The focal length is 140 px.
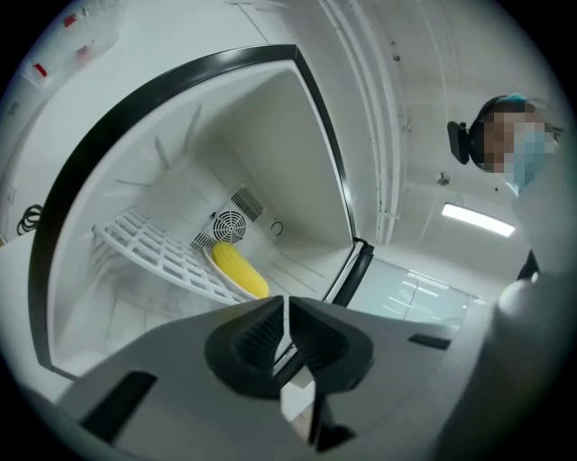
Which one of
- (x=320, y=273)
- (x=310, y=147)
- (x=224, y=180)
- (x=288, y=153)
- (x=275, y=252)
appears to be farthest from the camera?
(x=275, y=252)

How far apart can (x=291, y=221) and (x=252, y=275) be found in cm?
22.4

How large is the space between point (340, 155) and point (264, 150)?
132 millimetres

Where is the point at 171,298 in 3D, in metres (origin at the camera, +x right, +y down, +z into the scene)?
(-0.273, 0.158, 0.241)

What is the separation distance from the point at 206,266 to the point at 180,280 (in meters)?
0.10

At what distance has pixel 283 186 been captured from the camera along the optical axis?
290 millimetres

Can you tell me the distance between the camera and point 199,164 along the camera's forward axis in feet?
0.75

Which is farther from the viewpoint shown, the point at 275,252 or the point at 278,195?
the point at 275,252

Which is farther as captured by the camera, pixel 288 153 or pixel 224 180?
pixel 224 180

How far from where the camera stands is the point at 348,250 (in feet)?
1.07

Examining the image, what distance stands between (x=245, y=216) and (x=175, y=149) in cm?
22.2

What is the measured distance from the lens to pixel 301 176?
0.23m

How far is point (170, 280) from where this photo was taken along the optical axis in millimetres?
104

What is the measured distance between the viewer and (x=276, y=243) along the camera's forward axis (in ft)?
1.41

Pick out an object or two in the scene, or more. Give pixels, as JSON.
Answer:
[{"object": "wire shelf", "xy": [153, 247]}]

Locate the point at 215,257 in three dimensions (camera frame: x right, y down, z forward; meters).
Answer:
(-0.144, 0.051, 0.247)

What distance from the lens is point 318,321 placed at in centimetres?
6.9

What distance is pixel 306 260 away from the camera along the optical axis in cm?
36.5
